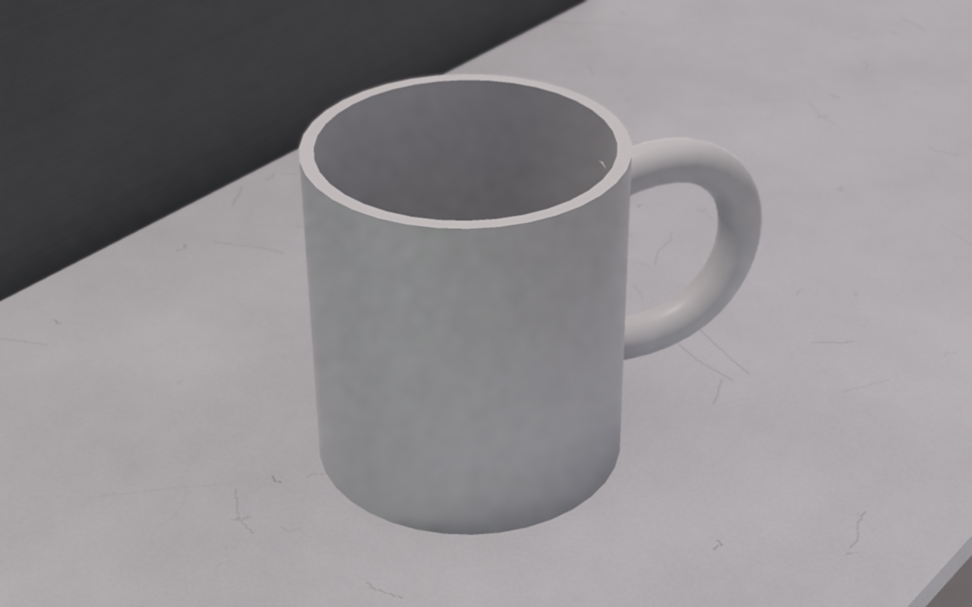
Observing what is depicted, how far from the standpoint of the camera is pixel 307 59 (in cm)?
52.9

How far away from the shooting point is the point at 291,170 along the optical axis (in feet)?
1.734

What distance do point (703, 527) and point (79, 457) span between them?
0.141 metres

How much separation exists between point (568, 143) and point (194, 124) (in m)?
0.141

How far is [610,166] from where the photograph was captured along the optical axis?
389mm

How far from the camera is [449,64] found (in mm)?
583

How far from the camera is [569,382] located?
0.377 metres

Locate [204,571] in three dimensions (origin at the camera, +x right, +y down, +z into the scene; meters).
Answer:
(-0.058, 0.056, 0.380)

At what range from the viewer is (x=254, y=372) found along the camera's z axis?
1.449 feet

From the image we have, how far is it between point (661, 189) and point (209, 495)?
0.580 feet

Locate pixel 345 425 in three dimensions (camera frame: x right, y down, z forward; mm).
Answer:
(-30, 26, 388)

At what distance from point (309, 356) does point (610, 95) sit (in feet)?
0.545

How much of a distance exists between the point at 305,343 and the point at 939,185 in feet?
0.624

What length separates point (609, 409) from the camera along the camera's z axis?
1.294ft

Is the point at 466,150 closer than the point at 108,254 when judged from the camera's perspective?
Yes

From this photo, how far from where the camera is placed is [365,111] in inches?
15.69

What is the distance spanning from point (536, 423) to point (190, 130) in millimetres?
171

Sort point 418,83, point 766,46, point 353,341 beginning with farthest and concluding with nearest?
point 766,46 > point 418,83 > point 353,341

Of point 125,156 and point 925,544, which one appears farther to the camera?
point 125,156

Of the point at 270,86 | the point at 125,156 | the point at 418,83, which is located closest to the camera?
the point at 418,83

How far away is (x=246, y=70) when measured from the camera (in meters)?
0.511

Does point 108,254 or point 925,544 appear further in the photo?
point 108,254

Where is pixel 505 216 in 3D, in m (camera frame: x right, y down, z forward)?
(0.004, -0.020, 0.422)
